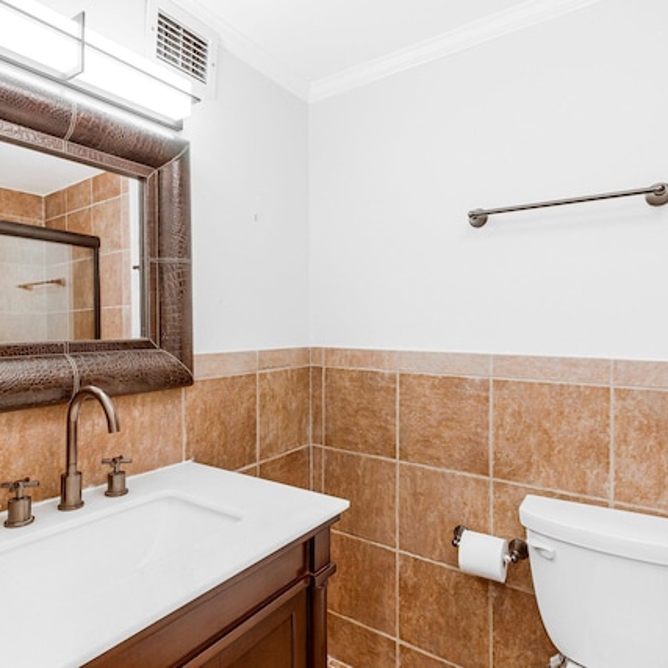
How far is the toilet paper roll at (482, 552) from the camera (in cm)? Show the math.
Edges: (464, 529), (504, 583)
Actual size ≈ 19.5 cm
Apparent size = √((504 - 464)² + (583 - 529)²) = 67 px
Focal length ≈ 480 px
Depth = focal length · actual size / apparent size = 480 · 19.5 / 67 = 139.7 cm
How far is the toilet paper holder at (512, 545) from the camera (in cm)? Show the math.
Edges: (451, 537), (528, 554)
Actual size ≈ 22.6 cm
Apparent size = √((528 - 451)² + (554 - 537)²) = 79 px
Depth = focal length · actual size / apparent size = 480 · 22.6 / 79 = 137.3 cm
